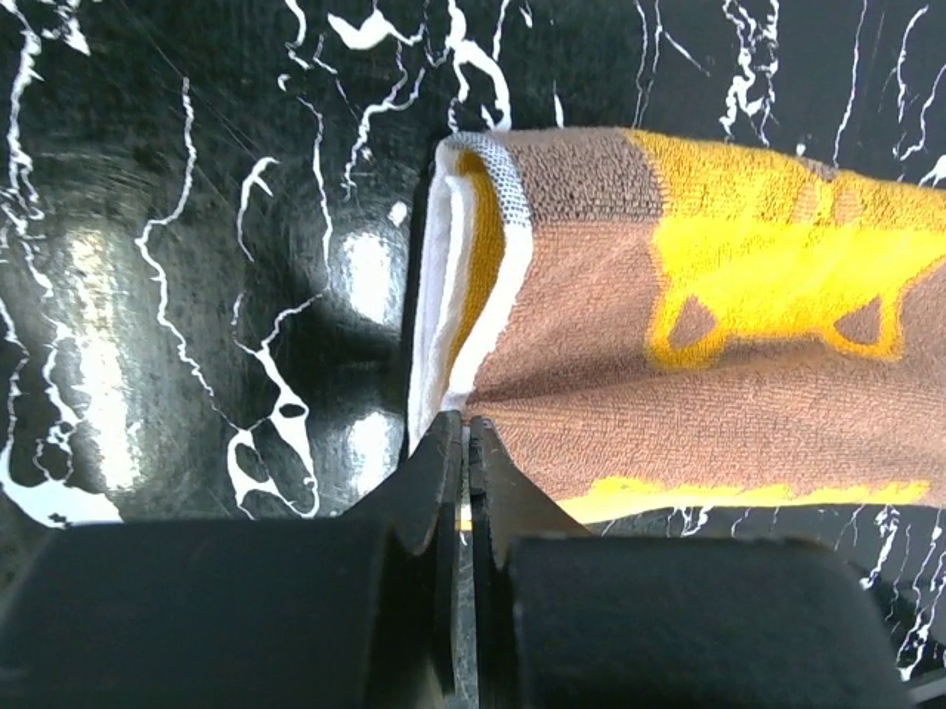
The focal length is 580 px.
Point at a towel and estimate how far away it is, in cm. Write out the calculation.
Pixel: (685, 324)
Endpoints: (676, 139), (676, 505)
Span in the image = 505 - 139 = 366 px
Real span ≈ 11.3 cm
Depth = focal length * real span / span in the image = 580 * 11.3 / 366 = 17.9 cm
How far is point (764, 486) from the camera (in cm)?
19.2
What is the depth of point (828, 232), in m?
0.19
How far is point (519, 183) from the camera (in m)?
0.14
